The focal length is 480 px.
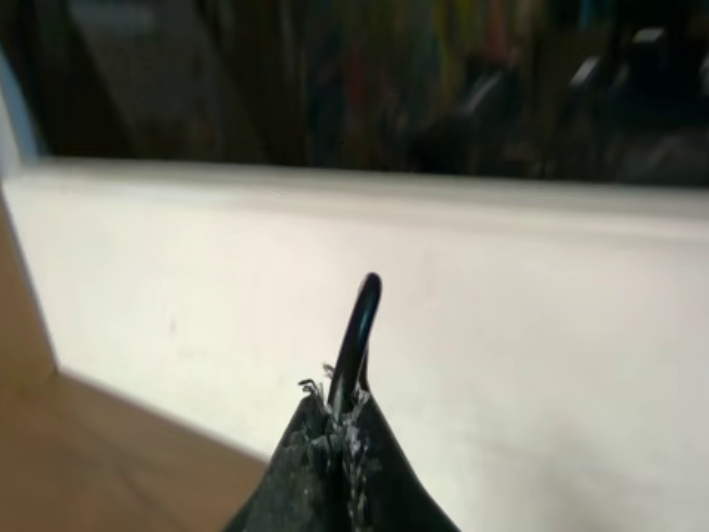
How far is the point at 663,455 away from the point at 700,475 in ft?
0.083

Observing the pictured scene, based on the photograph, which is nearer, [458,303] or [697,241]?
[697,241]

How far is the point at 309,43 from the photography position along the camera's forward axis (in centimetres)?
60.6

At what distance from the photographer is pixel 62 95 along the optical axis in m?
0.672

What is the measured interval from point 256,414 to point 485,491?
29.1 cm

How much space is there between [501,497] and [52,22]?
0.807m

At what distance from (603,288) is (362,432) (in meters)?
0.330

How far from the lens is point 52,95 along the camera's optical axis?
0.686 meters

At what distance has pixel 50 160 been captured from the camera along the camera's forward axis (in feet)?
2.421

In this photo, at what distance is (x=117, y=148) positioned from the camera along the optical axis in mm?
657

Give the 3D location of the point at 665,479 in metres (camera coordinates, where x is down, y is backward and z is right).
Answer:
(0.166, -0.384, 0.241)

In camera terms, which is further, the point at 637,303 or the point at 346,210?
the point at 346,210

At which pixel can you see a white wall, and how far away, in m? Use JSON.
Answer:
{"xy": [525, 340], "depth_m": 0.399}

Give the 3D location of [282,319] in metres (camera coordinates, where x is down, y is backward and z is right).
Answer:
(0.060, -0.530, -0.080)

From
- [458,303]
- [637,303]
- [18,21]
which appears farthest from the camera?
[18,21]

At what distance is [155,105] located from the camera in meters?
0.593

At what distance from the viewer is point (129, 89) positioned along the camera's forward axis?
0.605m

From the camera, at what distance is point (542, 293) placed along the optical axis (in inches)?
14.90
